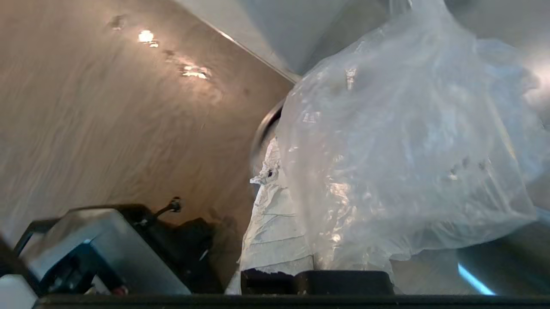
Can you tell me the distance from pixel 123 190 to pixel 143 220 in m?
0.326

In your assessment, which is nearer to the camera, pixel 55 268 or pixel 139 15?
pixel 55 268

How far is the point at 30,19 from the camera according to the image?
1.003 m

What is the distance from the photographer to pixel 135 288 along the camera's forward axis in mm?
538

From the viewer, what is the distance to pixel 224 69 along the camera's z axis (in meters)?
0.802

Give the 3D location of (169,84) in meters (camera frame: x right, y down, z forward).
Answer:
(-0.325, -0.217, 0.841)

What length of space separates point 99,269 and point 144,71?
0.583 metres

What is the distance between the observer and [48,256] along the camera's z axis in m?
0.589

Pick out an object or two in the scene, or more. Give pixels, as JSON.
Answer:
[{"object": "bag", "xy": [407, 150]}]

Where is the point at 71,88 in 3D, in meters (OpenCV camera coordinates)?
(-0.688, -0.228, 0.924)

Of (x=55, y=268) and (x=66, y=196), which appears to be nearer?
(x=55, y=268)

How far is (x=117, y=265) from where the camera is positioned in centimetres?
54.8

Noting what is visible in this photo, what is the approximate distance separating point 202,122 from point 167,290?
450mm

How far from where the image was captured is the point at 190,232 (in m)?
0.668

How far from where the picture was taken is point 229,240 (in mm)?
755

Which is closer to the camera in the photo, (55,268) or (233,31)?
(55,268)

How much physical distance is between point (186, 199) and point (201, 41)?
1.548 feet

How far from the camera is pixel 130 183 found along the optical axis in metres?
0.841
